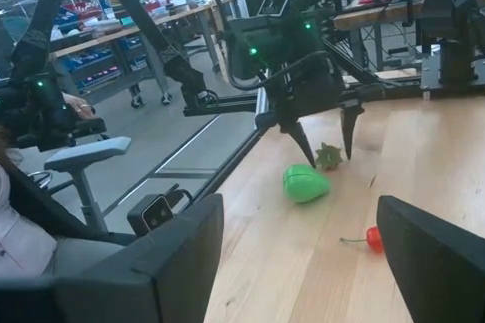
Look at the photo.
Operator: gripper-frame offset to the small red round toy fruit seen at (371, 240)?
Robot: Right 8.5 centimetres; down 13.1 centimetres; forward 17.4 centimetres
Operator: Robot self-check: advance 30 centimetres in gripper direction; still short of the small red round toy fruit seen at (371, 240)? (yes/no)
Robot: No
